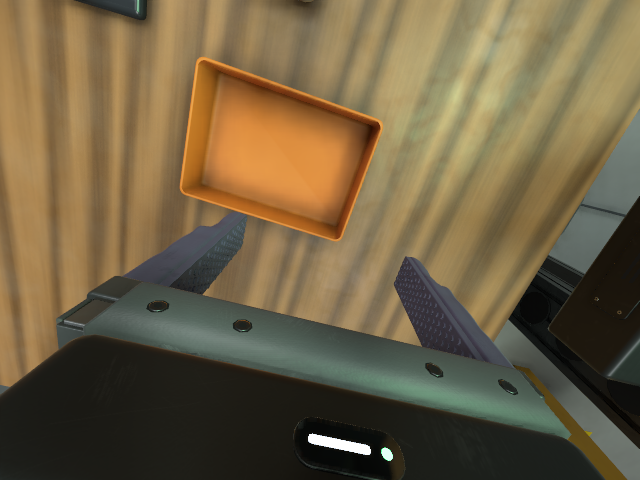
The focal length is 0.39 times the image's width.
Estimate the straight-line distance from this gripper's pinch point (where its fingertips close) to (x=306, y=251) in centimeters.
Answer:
17.0

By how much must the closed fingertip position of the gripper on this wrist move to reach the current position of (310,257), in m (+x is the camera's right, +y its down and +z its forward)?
(-0.015, 0.016, 0.171)

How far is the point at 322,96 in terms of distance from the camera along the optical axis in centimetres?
28.9

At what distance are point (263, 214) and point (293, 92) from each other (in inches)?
4.89

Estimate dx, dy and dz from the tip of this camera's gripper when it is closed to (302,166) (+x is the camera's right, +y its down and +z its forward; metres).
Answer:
(-0.023, -0.094, 0.127)

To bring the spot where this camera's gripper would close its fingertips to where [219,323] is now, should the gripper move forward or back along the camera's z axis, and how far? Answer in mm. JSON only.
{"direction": "back", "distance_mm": 121}

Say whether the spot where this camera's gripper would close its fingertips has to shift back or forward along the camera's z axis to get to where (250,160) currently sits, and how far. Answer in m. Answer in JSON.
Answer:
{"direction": "forward", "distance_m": 0.126}

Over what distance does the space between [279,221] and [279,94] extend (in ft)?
0.45

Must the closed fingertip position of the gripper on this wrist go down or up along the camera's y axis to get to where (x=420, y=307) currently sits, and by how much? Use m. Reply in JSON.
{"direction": "down", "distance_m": 0.029}

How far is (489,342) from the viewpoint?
0.11 meters

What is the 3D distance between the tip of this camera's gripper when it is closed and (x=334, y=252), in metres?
0.17

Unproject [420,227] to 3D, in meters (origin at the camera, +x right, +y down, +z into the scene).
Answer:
(0.128, -0.016, 0.338)

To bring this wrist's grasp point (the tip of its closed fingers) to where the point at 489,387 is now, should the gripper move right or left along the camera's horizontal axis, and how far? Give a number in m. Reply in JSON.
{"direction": "right", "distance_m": 0.041}

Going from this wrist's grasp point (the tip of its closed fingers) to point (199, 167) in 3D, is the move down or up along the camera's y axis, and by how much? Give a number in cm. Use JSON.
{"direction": "up", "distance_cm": 9.0}

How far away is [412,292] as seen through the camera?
0.520 ft

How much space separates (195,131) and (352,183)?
6.94 inches

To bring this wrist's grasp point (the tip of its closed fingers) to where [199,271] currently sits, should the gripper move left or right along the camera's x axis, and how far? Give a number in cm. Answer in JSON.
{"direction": "left", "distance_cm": 5.4}

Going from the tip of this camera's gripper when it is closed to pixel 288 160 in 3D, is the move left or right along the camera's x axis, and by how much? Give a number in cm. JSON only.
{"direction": "left", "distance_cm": 3.9}

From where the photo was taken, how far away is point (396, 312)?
15.12 inches

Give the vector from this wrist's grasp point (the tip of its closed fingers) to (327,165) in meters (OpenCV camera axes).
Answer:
(0.006, -0.095, 0.126)
